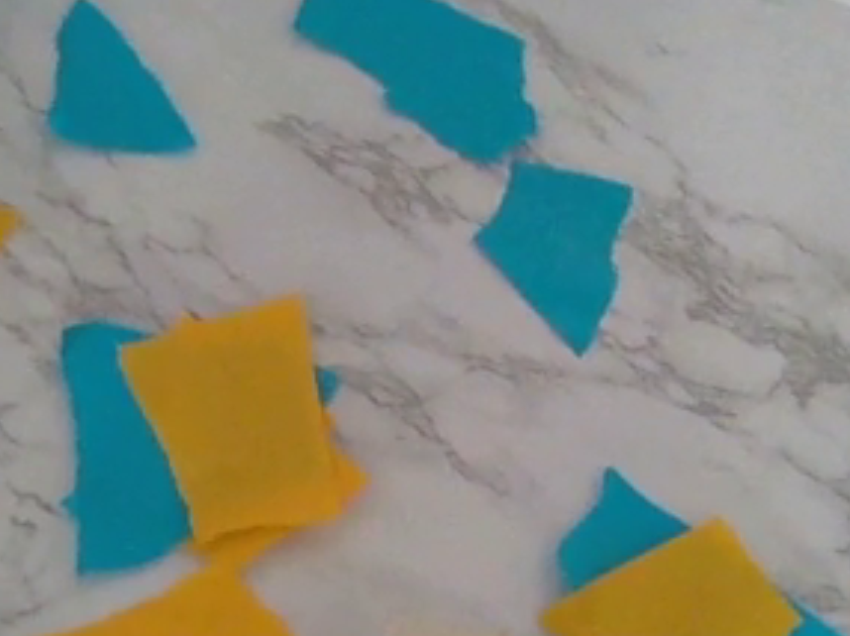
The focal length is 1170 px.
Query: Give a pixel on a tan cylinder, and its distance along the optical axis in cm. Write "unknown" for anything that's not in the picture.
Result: unknown
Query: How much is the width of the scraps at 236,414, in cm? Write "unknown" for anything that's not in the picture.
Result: approximately 4.4 centimetres
